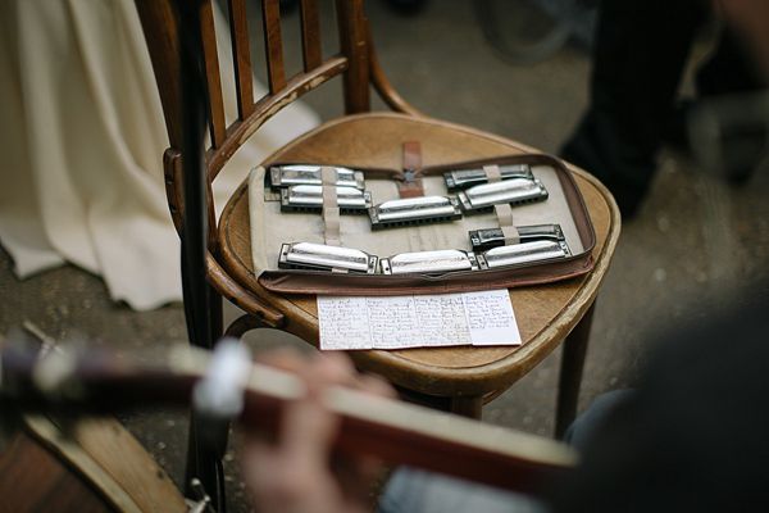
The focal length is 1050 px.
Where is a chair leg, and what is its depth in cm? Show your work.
Pixel: (572, 372)
Endpoints: (559, 439), (594, 302)
Size in pixels = √((594 − 559)² + (439 − 302)²) = 141 px
Real size ≈ 16.9 cm
Distance = focal length × real size ÷ size in pixels = 1050 × 16.9 ÷ 141 = 125.9 cm
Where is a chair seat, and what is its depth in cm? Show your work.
Pixel: (527, 302)
Endpoints: (246, 182), (573, 325)
Size in pixels = √((573 − 246)² + (325 − 182)²) = 357 px
Real size ≈ 35.6 cm
Distance = focal length × real size ÷ size in pixels = 1050 × 35.6 ÷ 357 = 104.7 cm
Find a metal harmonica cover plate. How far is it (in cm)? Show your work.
Pixel: (326, 258)
Endpoints: (281, 254), (376, 263)
Size in pixels = √((376 − 281)² + (263 − 254)²) = 95 px
Real size ≈ 9.3 cm
Distance = focal length × real size ÷ size in pixels = 1050 × 9.3 ÷ 95 = 102.8 cm
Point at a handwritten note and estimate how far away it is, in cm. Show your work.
Pixel: (418, 321)
Endpoints: (321, 323), (513, 318)
Size in pixels = √((513 − 321)² + (323 − 318)²) = 192 px
Real size ≈ 18.5 cm
Distance = focal length × real size ÷ size in pixels = 1050 × 18.5 ÷ 192 = 101.2 cm
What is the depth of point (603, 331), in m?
1.60
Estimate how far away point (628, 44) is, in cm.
159.8
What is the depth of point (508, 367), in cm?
98.2
